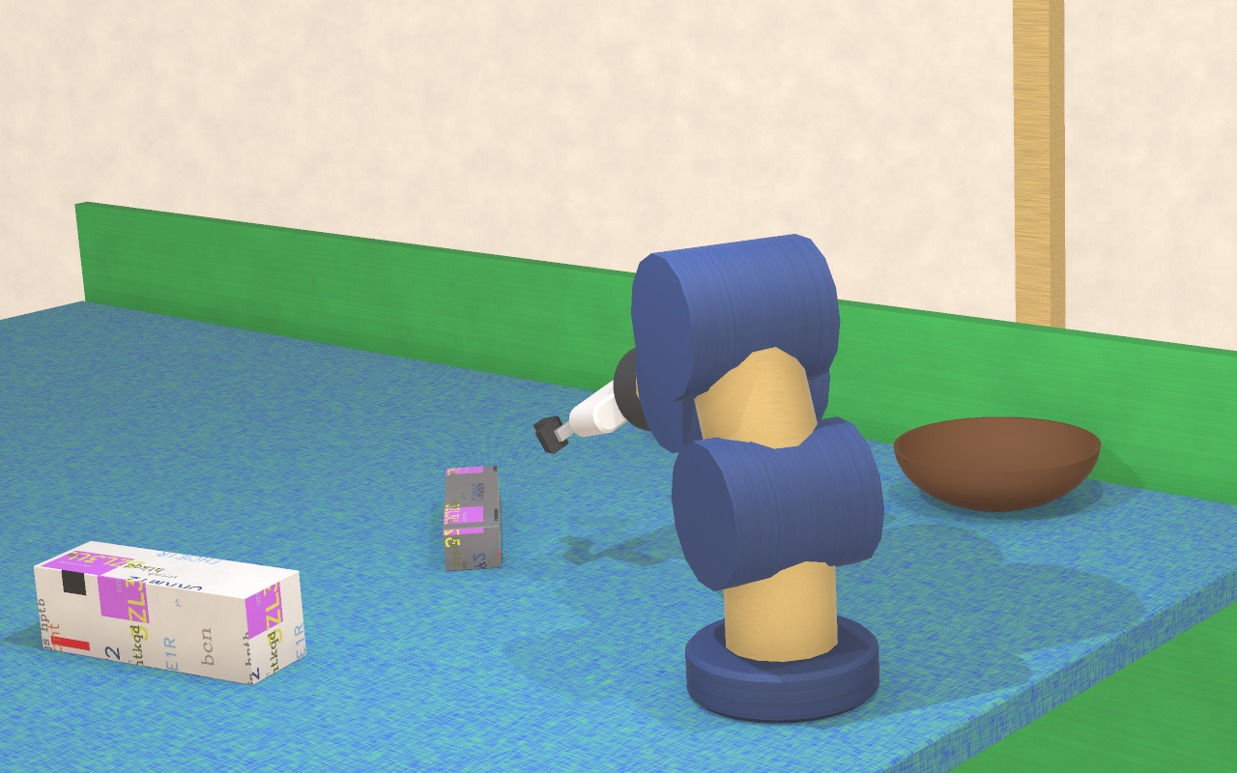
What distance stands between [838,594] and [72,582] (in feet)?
1.92

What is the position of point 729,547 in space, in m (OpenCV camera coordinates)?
(0.073, 0.107, 1.551)

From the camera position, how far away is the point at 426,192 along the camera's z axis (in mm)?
4587

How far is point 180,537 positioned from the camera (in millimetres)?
2047

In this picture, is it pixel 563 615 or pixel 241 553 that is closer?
pixel 563 615

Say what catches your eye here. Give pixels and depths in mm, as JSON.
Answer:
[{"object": "bowl", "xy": [997, 454], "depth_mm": 2098}]

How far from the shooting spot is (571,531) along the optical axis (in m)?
2.01

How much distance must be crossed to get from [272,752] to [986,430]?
804mm

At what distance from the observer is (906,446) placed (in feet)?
6.77

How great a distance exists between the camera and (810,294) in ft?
5.21

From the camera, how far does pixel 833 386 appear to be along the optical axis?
226.5cm

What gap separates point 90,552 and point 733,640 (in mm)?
525

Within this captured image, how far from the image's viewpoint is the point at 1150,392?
2.03m

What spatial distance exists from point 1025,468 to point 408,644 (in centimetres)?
62.3

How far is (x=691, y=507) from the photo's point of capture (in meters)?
1.60

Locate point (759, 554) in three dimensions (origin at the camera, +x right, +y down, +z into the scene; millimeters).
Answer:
(93, 111, 1551)

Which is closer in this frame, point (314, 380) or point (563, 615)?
point (563, 615)

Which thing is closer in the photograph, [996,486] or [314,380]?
[996,486]
